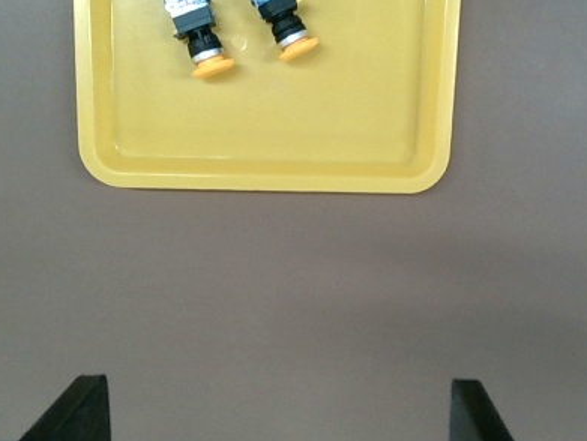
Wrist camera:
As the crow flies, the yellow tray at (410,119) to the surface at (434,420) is 0.316 m.
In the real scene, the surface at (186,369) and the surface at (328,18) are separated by 0.369 m, point to point.
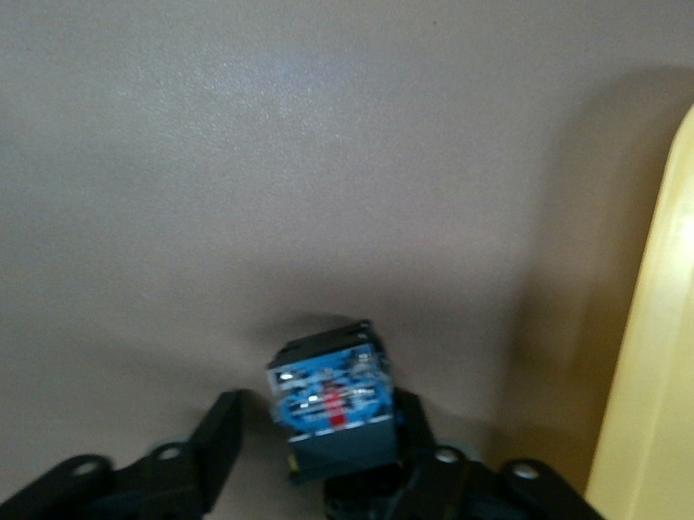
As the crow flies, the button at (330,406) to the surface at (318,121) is 0.095 m.
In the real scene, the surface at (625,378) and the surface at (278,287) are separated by 0.114 m, point to point.
